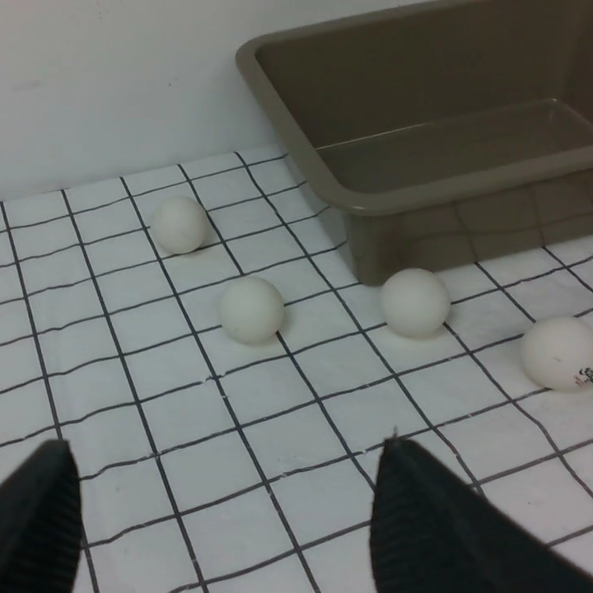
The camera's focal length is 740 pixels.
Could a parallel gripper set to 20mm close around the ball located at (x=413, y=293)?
no
